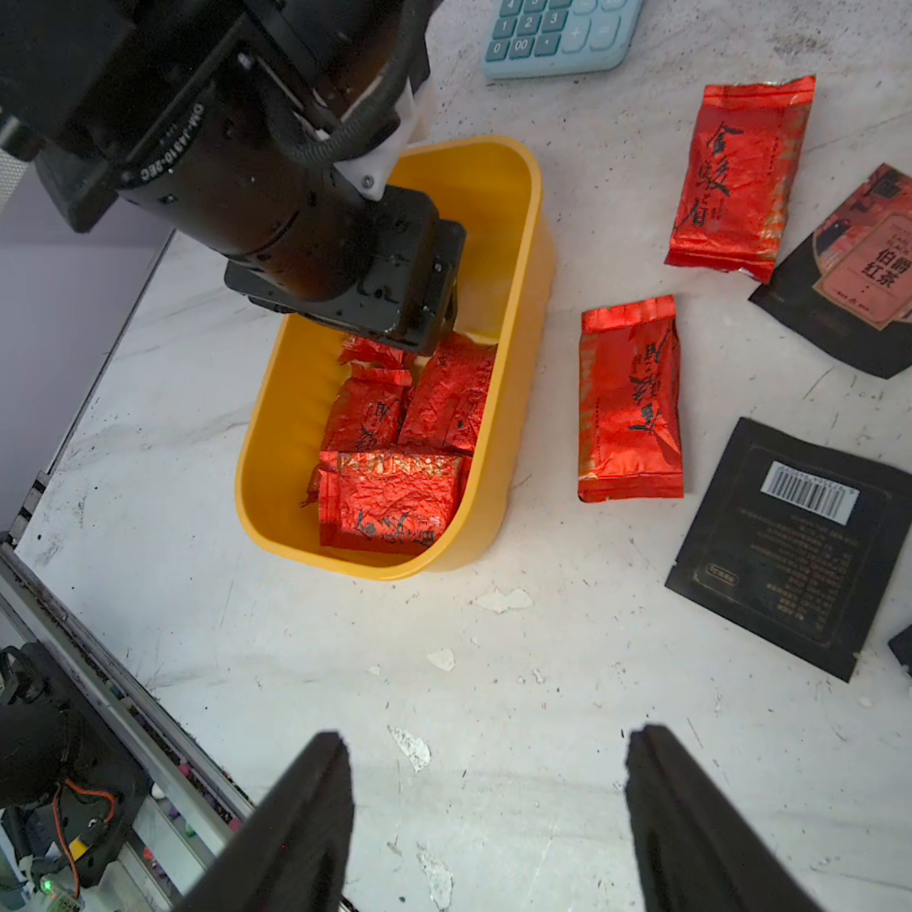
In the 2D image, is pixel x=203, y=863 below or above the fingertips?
below
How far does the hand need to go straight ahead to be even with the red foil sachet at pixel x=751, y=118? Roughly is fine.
26 centimeters
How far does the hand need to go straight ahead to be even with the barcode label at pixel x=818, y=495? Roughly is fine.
14 centimeters
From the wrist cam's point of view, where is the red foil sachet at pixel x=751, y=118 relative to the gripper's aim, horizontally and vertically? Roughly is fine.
14 centimeters right; 11 centimeters up
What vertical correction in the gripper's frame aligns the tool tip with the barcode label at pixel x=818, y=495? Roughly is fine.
3 centimeters down
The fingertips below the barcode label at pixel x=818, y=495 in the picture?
yes
